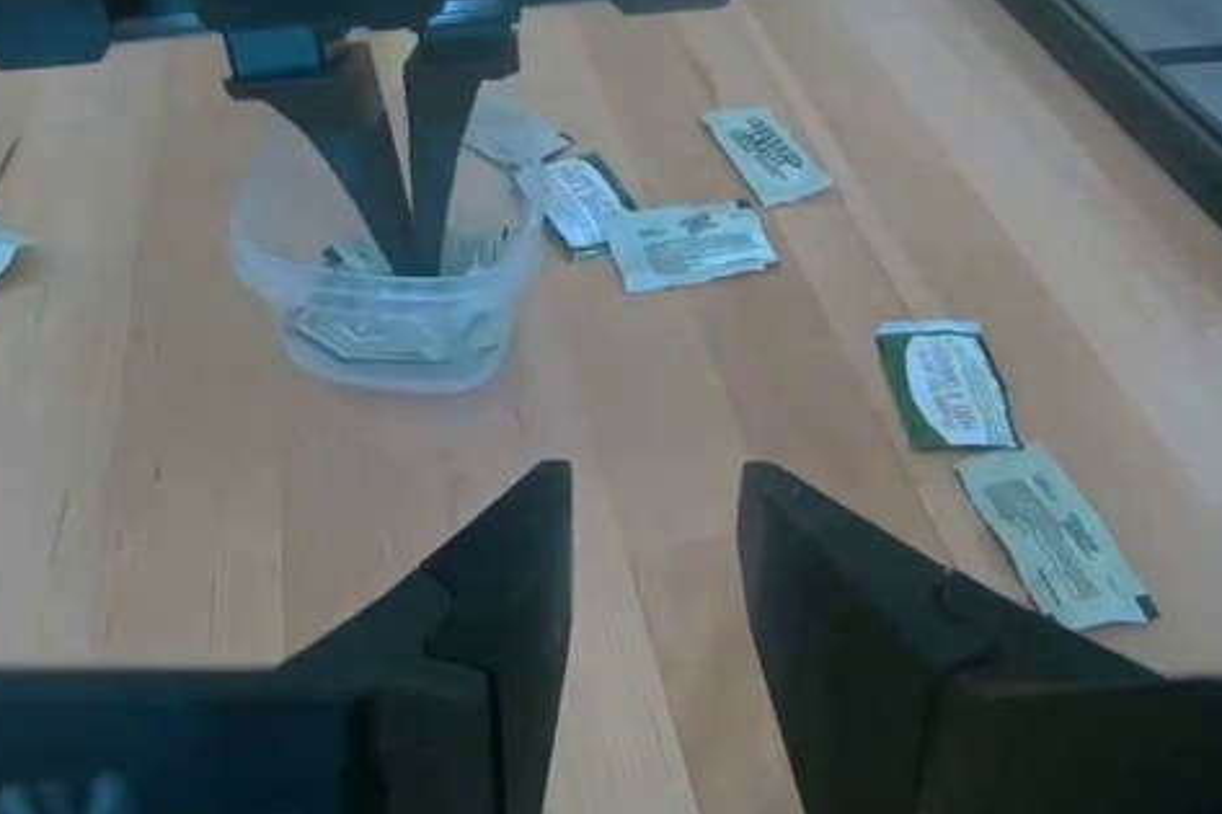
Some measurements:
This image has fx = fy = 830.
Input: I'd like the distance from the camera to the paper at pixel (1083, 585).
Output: 0.238 m
